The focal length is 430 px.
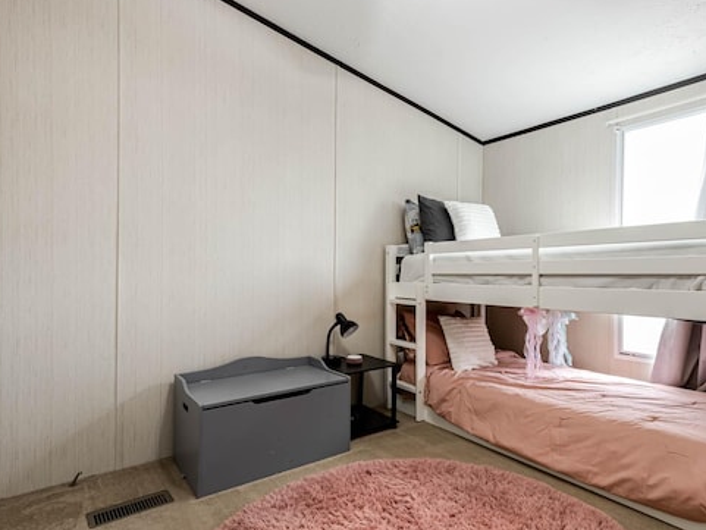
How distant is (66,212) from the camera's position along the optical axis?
2.11 m

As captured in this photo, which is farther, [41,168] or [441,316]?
[441,316]

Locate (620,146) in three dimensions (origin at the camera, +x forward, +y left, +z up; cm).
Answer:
(276, -178, 79)

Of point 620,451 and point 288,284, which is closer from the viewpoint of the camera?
point 620,451

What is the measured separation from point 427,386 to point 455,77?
81.4 inches

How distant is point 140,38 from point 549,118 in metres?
2.67

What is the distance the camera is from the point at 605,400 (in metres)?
2.06

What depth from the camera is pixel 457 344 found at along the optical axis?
9.23 feet

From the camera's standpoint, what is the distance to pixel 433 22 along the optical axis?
96.0 inches

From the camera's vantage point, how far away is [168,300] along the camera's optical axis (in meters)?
2.35

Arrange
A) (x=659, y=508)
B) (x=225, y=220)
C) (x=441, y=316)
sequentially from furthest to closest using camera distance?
(x=441, y=316), (x=225, y=220), (x=659, y=508)

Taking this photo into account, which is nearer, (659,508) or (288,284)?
(659,508)

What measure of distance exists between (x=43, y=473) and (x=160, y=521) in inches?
28.1

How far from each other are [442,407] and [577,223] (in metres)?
1.59

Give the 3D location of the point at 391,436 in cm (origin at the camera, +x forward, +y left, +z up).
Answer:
(254, -23, -101)

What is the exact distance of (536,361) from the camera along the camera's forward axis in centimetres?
257

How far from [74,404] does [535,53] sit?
307cm

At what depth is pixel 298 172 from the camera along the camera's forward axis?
2.78 metres

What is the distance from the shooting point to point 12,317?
2.00 meters

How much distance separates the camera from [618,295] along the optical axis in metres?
1.77

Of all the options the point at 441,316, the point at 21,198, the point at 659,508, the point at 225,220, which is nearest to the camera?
the point at 659,508

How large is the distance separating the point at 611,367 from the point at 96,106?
131 inches

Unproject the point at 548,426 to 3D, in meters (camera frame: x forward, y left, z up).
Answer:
(2.00, -0.94, -0.77)
